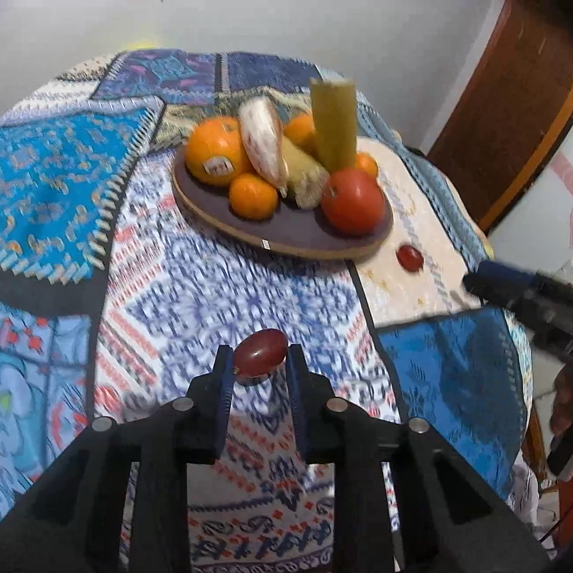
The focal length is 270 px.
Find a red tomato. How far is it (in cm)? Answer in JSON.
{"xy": [354, 201], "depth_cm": 17.3}
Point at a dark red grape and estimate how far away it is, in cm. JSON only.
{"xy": [261, 353], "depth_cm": 11.8}
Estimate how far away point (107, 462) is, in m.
0.049
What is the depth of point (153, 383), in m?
0.125
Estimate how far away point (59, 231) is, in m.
0.158
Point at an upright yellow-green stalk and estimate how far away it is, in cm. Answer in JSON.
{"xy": [335, 126], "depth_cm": 16.8}
